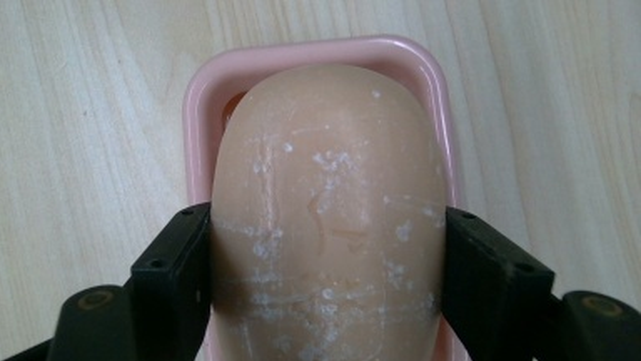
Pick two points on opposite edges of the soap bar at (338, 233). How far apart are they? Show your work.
Physical span ~ 4.8 cm
Opposite edges: (212, 233), (443, 233)
Apparent span = 443 - 212 = 231 px
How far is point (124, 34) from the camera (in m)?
0.14
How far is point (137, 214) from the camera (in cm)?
14.6
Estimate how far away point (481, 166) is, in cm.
14.3
